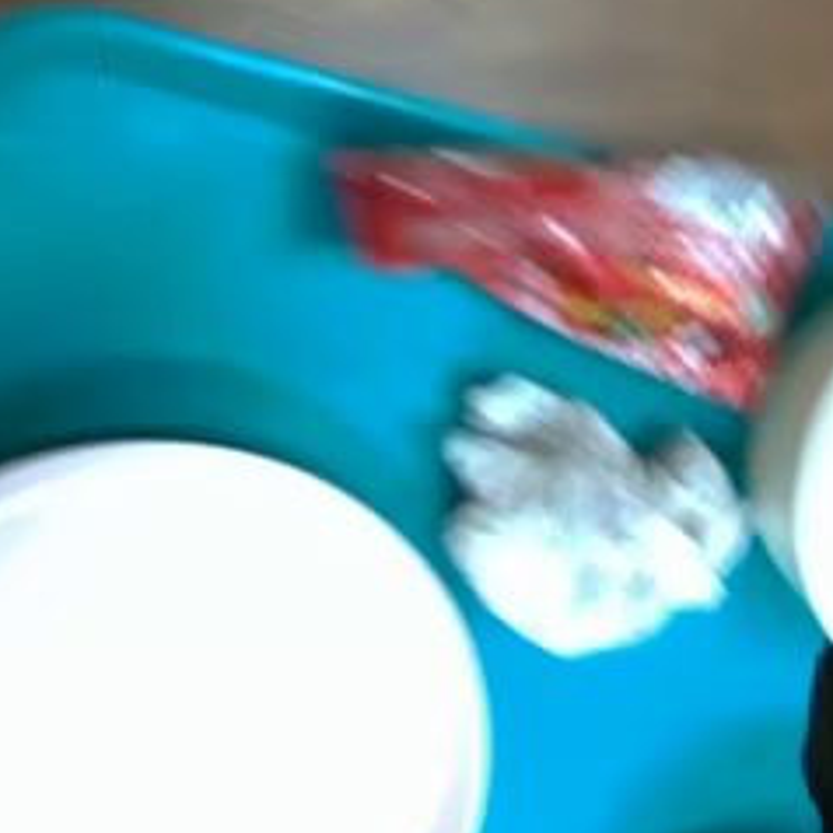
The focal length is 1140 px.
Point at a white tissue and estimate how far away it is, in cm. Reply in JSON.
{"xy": [593, 537], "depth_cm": 30.9}
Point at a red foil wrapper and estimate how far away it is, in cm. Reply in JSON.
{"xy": [649, 253], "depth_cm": 30.0}
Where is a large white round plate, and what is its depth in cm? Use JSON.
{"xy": [152, 652], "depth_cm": 30.7}
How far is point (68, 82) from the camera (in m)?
0.29
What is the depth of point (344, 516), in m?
0.30
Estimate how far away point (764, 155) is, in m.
0.33
